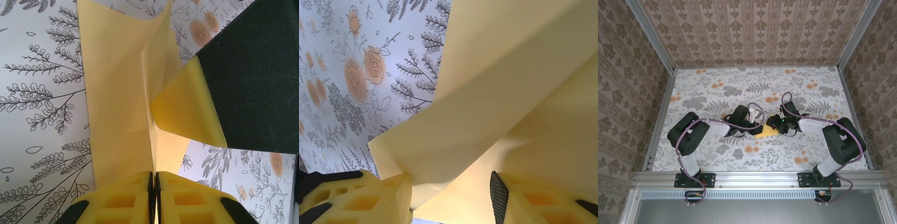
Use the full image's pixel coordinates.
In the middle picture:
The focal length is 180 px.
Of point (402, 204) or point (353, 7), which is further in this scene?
point (353, 7)

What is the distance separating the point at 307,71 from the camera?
0.837ft

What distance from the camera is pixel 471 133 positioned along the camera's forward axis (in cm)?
9.3

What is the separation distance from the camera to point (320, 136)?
31.8cm

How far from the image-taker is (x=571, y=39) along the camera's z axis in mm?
62

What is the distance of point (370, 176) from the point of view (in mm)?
125

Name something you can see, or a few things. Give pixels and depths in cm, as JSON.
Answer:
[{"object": "paper", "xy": [509, 70], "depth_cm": 7.8}]

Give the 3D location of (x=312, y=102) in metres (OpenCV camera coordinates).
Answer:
(-0.217, -0.016, 0.285)

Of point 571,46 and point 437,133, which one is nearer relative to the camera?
point 571,46

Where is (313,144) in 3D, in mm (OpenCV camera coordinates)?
(-283, 69, 375)

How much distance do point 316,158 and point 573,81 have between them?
48.3 cm

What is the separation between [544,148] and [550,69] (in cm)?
3.4

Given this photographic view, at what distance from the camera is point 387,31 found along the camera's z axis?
0.12 m

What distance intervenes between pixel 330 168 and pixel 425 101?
32.9 centimetres

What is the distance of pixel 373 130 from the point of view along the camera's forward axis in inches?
7.07

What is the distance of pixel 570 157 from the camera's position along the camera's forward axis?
0.07 m

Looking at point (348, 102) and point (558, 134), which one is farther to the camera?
point (348, 102)

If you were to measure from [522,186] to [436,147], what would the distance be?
45 millimetres
